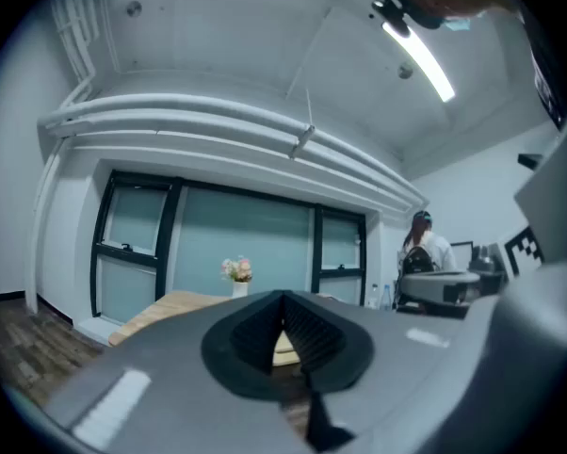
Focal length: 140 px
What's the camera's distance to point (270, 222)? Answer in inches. 65.6 in
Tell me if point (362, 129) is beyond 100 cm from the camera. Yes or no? yes
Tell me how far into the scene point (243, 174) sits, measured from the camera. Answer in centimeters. 126.9 cm
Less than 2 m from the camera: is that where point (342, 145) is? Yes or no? yes
